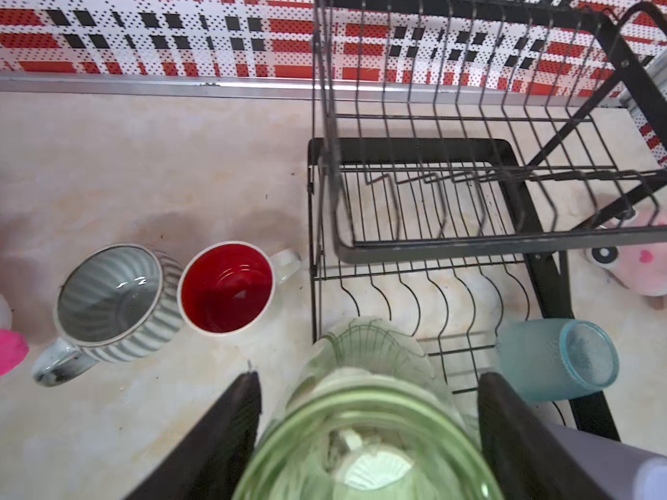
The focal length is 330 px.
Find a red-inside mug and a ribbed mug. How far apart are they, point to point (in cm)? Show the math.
Red-inside mug: pixel (227, 288), depth ≈ 35.5 cm
Ribbed mug: pixel (109, 301), depth ≈ 32.5 cm
Offset across the image ≈ 10.6 cm
Depth offset = 35.5 − 32.5 = 3.0 cm
Distance = √(offset across the image² + depth offset²) = √(10.6² + 3.0²) = 11.0 cm
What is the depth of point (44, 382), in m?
0.27
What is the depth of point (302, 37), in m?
0.51
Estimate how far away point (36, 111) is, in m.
0.43
